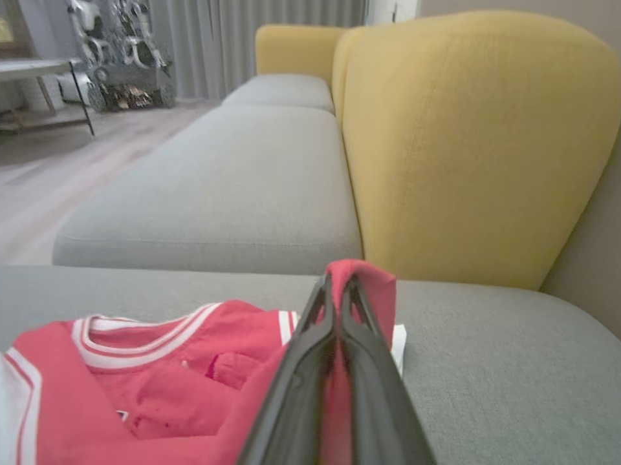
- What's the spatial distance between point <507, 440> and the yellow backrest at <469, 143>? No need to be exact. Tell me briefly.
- As the crow flies, point <507, 440> to the yellow backrest at <469, 143> is 327 mm.
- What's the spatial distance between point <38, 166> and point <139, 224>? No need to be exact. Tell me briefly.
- As the crow flies, point <38, 166> to point <139, 224> is 1696 mm.
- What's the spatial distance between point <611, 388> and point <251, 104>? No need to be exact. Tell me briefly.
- As the crow flies, point <611, 388> to point <251, 104> is 1498 mm.
